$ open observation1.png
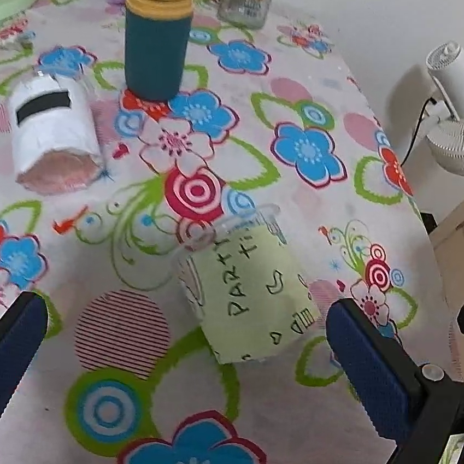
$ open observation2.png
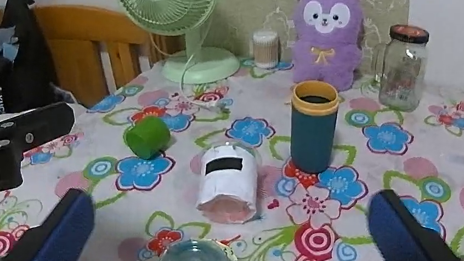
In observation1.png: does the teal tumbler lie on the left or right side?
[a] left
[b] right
a
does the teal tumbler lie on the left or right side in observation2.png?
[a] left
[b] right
b
